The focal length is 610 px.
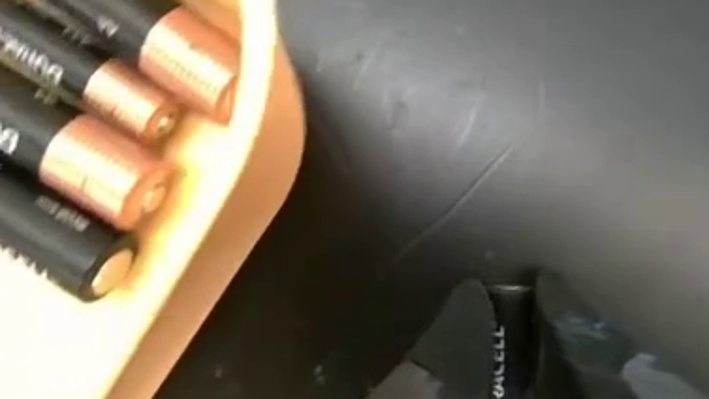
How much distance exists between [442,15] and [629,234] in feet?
0.171

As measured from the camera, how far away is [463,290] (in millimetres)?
99

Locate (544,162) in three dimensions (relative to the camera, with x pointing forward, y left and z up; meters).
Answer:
(0.108, -0.034, 0.007)

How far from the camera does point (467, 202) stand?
109 mm

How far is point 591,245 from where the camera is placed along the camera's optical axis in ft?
0.350

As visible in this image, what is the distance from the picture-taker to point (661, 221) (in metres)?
0.105

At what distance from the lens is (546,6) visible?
109mm

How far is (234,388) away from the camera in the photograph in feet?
0.375

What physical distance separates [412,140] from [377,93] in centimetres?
1.1

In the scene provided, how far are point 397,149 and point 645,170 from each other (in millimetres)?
45

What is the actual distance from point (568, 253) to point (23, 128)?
93mm

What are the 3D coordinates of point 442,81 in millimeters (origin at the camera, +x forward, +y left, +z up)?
(110, -16, 21)

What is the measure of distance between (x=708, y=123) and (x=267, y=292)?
3.38 inches

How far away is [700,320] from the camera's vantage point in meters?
0.105

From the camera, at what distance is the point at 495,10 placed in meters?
0.110

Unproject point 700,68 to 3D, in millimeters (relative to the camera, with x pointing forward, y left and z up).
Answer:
(105, -63, 24)

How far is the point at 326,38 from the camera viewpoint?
11.4 cm

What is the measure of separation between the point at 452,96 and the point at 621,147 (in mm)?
32
